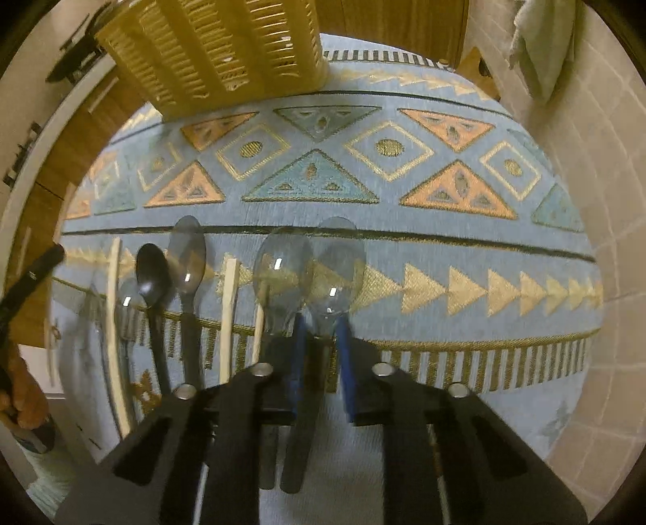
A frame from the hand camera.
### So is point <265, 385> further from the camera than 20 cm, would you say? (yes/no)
No

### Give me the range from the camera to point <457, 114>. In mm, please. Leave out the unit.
157

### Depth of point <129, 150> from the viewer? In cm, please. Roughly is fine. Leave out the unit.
20

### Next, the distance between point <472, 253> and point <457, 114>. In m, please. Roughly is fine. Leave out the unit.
0.12

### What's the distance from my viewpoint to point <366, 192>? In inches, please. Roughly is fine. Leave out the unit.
6

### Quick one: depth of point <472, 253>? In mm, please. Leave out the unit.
129

